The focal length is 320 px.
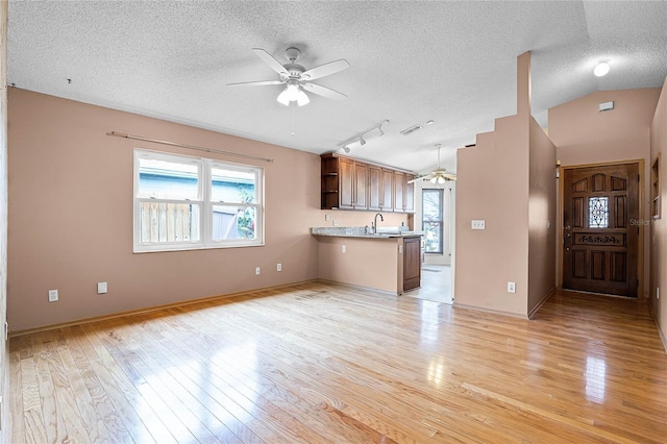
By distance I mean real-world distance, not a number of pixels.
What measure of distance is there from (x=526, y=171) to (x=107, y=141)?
4907mm

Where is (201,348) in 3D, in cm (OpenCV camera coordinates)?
(-119, 115, 294)

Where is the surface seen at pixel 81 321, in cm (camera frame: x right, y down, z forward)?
(-279, 110, 359)

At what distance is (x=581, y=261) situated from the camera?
5262mm

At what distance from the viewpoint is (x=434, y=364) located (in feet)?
8.61

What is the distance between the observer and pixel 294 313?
13.3ft

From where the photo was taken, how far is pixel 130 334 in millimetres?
3277

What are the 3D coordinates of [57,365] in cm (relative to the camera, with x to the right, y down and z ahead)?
(-219, 114, 257)

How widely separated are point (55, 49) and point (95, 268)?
2234mm

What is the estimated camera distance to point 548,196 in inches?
192

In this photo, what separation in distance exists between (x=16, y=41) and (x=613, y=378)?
535cm

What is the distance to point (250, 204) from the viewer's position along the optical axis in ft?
17.4

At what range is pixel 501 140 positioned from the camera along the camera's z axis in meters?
3.97

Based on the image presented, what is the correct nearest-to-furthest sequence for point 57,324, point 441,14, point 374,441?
1. point 374,441
2. point 441,14
3. point 57,324

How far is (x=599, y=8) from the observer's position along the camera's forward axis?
2992 mm

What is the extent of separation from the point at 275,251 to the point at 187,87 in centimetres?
288

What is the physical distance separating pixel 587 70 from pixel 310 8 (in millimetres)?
3827

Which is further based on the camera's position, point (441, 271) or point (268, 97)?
point (441, 271)

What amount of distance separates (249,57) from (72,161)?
2.27 meters

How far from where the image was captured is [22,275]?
3.24m

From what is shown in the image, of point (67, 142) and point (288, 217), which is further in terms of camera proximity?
point (288, 217)

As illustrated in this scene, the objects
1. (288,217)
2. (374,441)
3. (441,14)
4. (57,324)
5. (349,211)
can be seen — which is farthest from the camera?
(349,211)

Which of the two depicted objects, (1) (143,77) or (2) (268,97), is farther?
(2) (268,97)
